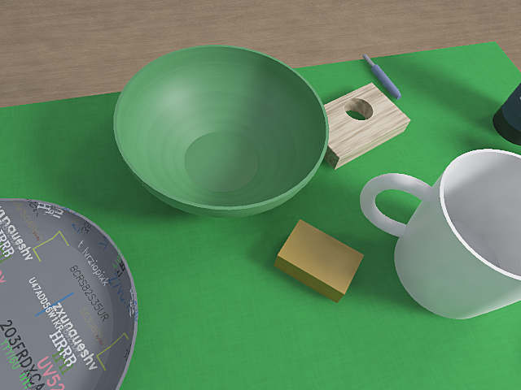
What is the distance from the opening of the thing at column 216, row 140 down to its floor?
About 5.1 cm
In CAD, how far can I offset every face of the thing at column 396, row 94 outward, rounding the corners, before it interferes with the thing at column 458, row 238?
About 12.3 cm
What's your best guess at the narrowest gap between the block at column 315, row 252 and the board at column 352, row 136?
About 6.6 cm
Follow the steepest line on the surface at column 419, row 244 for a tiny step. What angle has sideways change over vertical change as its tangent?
About 3°
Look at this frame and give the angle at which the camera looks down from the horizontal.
About 58°
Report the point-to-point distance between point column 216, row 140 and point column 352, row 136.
About 10.9 cm
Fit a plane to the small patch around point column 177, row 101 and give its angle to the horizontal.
About 43°
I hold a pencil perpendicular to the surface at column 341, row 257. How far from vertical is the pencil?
About 0°
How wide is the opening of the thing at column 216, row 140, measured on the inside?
About 14.1 cm
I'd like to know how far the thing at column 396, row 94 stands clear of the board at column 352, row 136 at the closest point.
About 1.9 cm
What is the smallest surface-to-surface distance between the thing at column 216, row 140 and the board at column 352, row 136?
About 1.6 cm
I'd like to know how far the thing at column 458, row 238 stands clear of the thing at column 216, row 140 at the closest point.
About 3.2 cm
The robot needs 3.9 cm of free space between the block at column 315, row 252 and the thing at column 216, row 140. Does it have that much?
Nope
